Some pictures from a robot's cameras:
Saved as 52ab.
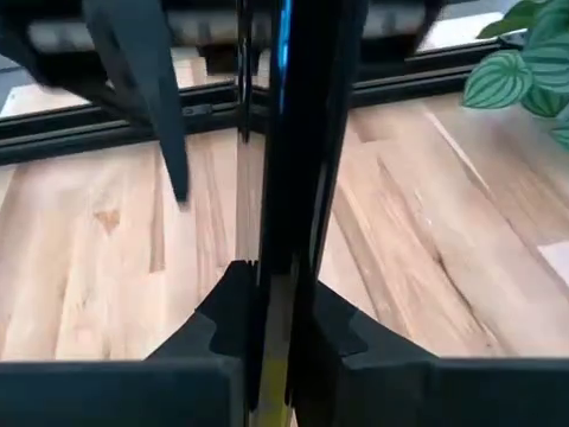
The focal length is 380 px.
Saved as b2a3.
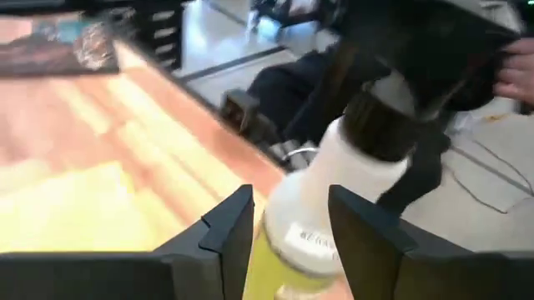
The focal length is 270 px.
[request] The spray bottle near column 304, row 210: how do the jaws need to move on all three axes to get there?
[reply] right by 0.8 cm, then down by 2.2 cm, then forward by 2.6 cm
